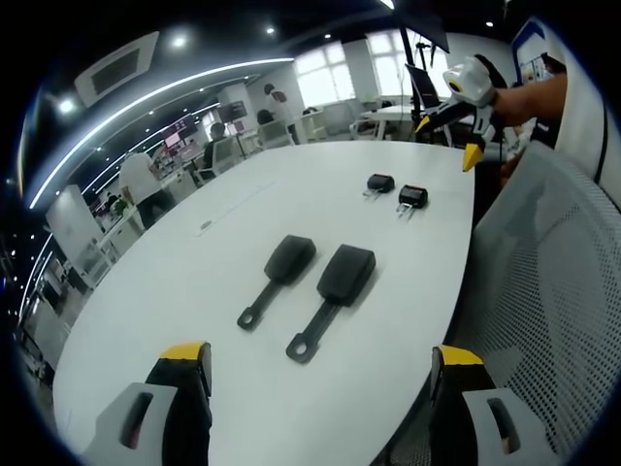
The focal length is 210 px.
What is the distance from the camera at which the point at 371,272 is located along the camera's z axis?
0.251 metres

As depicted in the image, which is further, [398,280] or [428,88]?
[428,88]

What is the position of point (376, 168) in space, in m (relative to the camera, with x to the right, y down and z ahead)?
(0.160, -0.215, 0.519)

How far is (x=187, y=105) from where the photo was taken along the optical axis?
3.950 meters

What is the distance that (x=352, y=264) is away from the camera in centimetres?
24.5

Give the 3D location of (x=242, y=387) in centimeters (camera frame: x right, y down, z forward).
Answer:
(-8.5, 15.7, 17.8)

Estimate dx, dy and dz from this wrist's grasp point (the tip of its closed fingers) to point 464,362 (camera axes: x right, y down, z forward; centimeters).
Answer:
(6.5, -0.5, -4.9)

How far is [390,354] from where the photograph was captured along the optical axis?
178mm

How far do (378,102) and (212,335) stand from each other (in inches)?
184.21

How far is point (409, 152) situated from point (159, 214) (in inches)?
91.52

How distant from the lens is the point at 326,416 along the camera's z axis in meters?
0.143

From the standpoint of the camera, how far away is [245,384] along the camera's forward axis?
0.181 meters

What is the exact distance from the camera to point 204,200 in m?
0.708

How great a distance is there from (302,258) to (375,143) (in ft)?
2.198

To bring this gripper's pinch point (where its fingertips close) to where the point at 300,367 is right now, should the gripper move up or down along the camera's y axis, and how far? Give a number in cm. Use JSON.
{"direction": "down", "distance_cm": 6.8}

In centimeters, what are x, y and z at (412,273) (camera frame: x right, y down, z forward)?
(12.2, 3.4, 24.6)

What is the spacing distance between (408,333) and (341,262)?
0.385 feet

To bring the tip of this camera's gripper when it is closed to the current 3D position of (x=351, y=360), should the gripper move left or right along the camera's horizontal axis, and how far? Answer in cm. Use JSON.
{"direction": "right", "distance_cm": 3.0}

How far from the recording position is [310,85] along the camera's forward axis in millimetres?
4046

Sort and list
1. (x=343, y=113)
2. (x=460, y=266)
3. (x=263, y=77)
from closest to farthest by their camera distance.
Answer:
(x=460, y=266) → (x=343, y=113) → (x=263, y=77)

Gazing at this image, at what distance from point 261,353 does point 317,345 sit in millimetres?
68

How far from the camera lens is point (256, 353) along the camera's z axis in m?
0.211

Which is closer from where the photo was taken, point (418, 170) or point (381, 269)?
point (381, 269)

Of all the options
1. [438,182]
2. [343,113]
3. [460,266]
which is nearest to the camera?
[460,266]

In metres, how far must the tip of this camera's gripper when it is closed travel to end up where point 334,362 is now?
0.094

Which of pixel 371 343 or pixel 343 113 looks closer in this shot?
pixel 371 343

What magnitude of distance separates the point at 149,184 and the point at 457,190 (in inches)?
100.60
